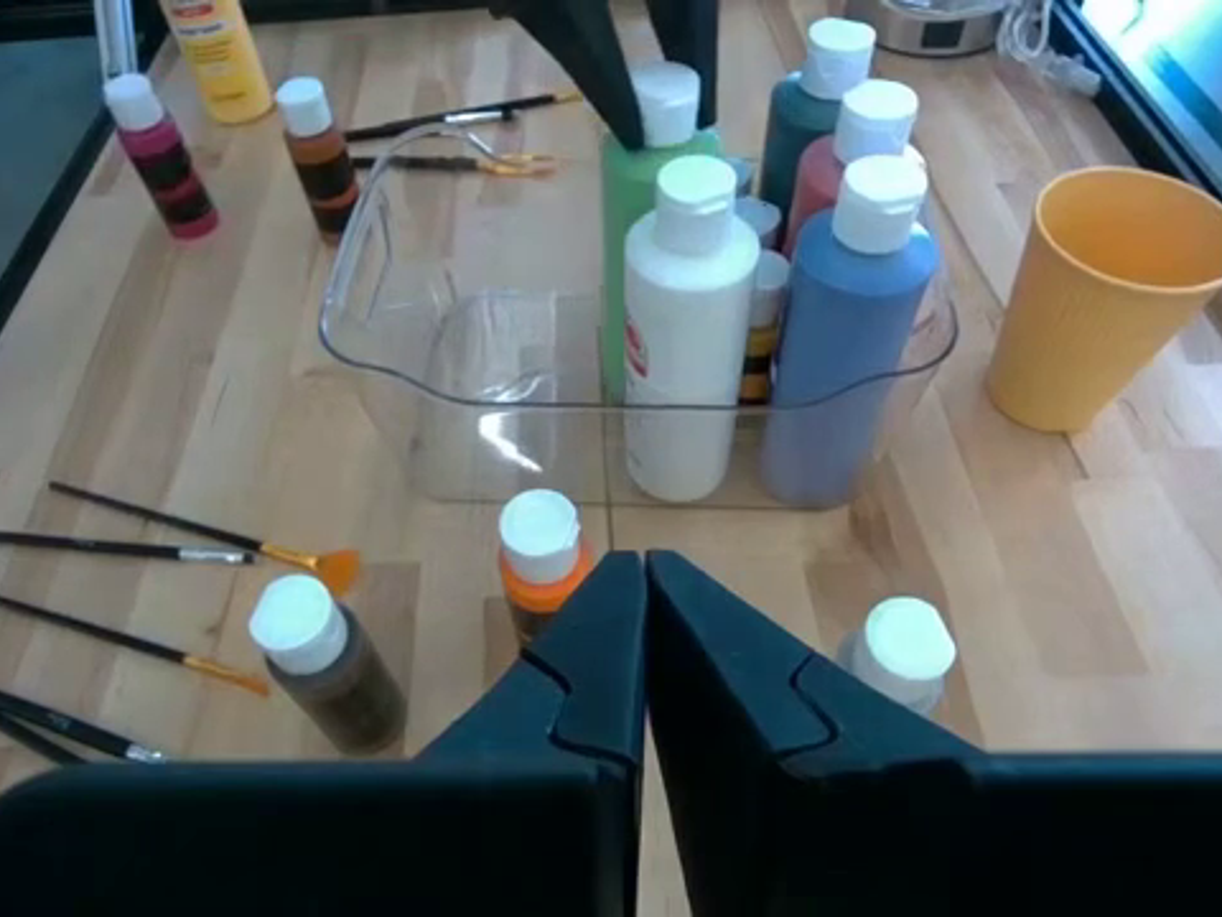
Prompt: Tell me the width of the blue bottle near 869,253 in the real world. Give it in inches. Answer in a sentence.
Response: The physical width of the blue bottle near 869,253 comes out to 1.7 inches.

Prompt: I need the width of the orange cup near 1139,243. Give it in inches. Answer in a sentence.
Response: From the image, the width of the orange cup near 1139,243 is estimated at 3.1 inches.

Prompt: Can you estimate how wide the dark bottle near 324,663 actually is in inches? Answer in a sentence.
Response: In reality, the dark bottle near 324,663 is 1.2 inches wide.

